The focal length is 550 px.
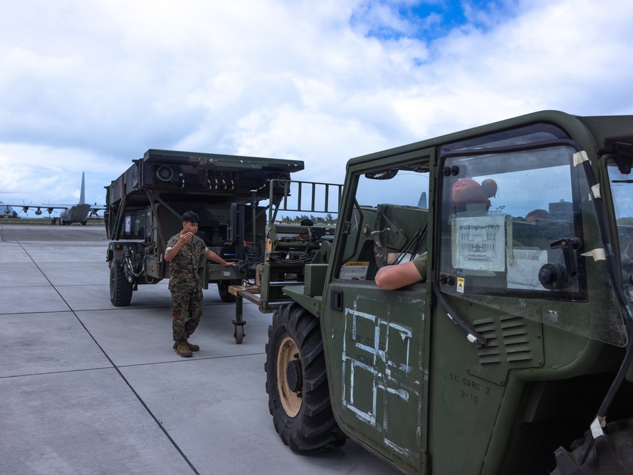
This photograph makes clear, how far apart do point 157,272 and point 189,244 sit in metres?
2.67

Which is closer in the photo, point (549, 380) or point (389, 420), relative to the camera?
point (549, 380)

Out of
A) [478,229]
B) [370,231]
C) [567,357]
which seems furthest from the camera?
[370,231]

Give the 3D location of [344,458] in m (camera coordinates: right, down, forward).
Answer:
(0.20, 1.59, 3.96)

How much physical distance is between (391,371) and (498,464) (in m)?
0.75

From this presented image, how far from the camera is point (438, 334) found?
8.22ft

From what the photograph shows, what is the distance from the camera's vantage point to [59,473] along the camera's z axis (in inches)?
141

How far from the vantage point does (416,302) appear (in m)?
2.64

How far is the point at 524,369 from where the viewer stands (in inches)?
80.9

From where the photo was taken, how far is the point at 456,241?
95.9 inches

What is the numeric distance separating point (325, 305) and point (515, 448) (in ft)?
5.03

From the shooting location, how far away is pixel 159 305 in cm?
1063

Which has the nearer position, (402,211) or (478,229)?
(478,229)

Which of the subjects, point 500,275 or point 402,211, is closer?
point 500,275

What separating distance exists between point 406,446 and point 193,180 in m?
6.97

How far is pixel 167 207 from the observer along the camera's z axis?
30.0ft

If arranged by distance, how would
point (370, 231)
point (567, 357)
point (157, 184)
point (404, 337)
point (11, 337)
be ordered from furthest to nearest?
1. point (157, 184)
2. point (11, 337)
3. point (370, 231)
4. point (404, 337)
5. point (567, 357)

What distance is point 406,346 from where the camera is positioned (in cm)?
271

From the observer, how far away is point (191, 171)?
350 inches

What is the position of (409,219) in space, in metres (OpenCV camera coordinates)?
(0.64, -0.12, 3.77)

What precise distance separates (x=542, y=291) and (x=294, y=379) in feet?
7.32

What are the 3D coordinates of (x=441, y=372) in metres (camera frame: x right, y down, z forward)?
(0.56, 0.61, 2.48)

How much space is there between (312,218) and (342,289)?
3.63 meters
